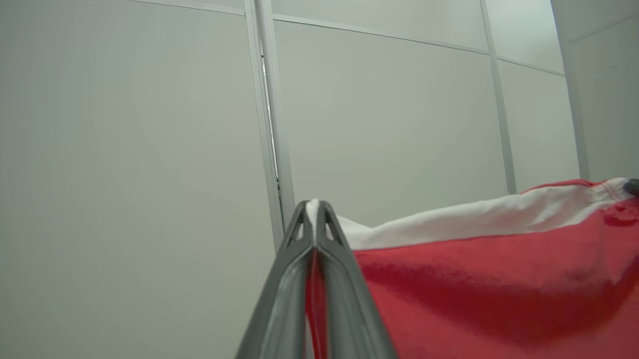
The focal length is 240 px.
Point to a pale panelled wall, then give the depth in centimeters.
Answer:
(125, 150), 52.9 centimeters

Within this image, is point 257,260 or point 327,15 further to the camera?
point 327,15

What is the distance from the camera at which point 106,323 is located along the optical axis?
0.496 meters

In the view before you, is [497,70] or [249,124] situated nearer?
[249,124]

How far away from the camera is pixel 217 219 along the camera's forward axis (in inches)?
23.73

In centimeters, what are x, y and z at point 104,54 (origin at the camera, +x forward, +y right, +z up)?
(51.7, -48.3, 30.5)

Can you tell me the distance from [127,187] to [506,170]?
4.405 feet

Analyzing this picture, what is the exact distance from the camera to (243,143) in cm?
63.6

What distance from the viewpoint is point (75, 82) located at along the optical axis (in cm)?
49.3

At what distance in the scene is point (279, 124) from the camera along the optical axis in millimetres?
673

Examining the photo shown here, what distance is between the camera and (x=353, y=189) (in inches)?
29.87

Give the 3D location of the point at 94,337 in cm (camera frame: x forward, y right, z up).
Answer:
(48.5, -47.8, -31.0)

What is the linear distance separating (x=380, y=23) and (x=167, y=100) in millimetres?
704

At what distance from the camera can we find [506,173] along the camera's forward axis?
1049 mm

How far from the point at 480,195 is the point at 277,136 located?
0.839 metres

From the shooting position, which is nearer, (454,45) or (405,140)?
(405,140)

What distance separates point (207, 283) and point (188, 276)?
1.80 inches

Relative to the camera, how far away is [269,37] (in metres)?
0.661
